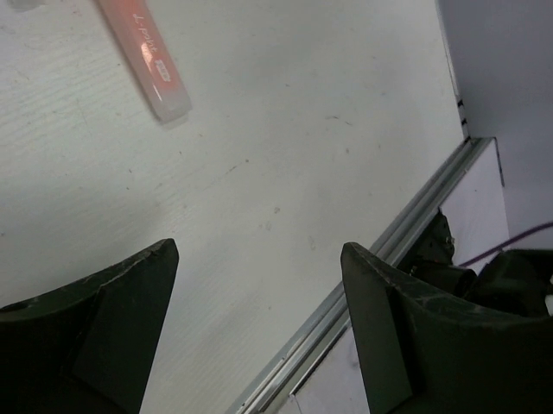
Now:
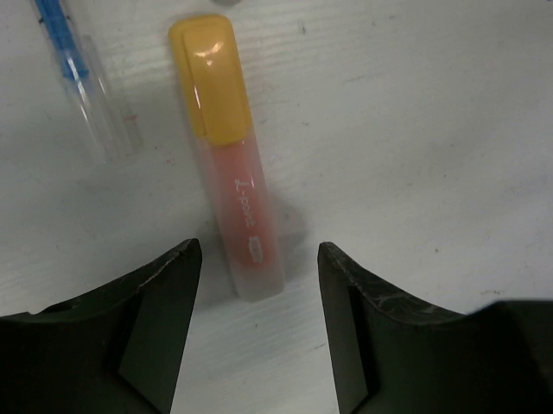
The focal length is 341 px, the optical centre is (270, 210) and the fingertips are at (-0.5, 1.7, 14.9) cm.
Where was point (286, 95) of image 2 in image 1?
out of view
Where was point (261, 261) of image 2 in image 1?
[169, 80]
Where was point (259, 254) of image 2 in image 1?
[166, 75]
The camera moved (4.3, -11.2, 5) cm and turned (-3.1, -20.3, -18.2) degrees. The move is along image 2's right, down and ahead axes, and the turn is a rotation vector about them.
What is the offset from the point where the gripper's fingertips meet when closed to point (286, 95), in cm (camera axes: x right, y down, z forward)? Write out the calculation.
Same point in image 1: out of view, so can't triangulate
Depth ≈ 14.2 cm
Right of the camera = (x − centre x) × depth / focal length = (286 − 270) × 14.2 / 341 = 0.7 cm
Down from the camera = (y − centre y) × depth / focal length = (95 − 210) × 14.2 / 341 = -4.8 cm
From the fingertips = (right, down, depth) − fingertips = (0.7, -4.8, 14.2) − (-0.5, 1.7, 14.9) = (1.2, -6.5, -0.7) cm
Between the fingers? no
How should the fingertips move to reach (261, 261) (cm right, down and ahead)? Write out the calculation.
Same point in image 1: (169, 80)
Lens distortion: small
Without the rotation = (169, 80) rotated by (3.1, 20.3, 18.2) degrees = (338, 55)
Parallax in y = 55 − 261 = -206 px
Pixels from centre = 55 − 210 = -155 px
Depth = (focal length × move down − pixels from centre × move ahead) / parallax = (341 × (-11.2) − (-155) × 5) / (-206) = (-3819.2 − (-775)) / (-206) = -3044.2 / (-206) = 14.8 cm
Right of the camera = (x − centre x) × depth / focal length = (261 − 270) × 14.8 / 341 = -0.4 cm
Down from the camera = (y − centre y) × depth / focal length = (261 − 210) × 14.8 / 341 = 2.2 cm
From the fingertips = (right, down, depth) − fingertips = (-0.4, 2.2, 14.8) − (-0.5, 1.7, 14.9) = (0.1, 0.5, -0.1) cm
Between the fingers? yes
